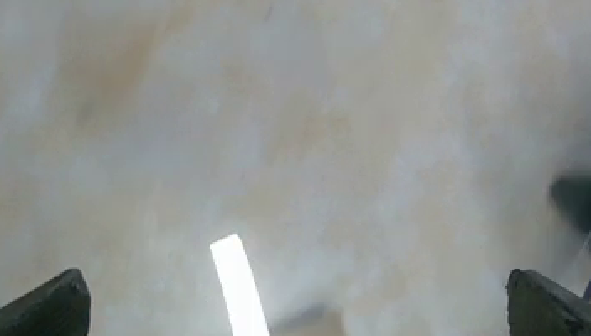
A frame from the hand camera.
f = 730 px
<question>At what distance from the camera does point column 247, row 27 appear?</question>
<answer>roughly 11.6 inches</answer>
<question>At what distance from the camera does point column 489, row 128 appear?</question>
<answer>roughly 14.2 inches</answer>
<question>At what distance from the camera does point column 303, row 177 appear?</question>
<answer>roughly 12.0 inches</answer>
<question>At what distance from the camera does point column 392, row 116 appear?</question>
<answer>roughly 13.0 inches</answer>
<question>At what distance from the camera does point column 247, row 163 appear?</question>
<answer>roughly 11.5 inches</answer>
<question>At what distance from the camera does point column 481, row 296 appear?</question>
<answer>roughly 14.0 inches</answer>
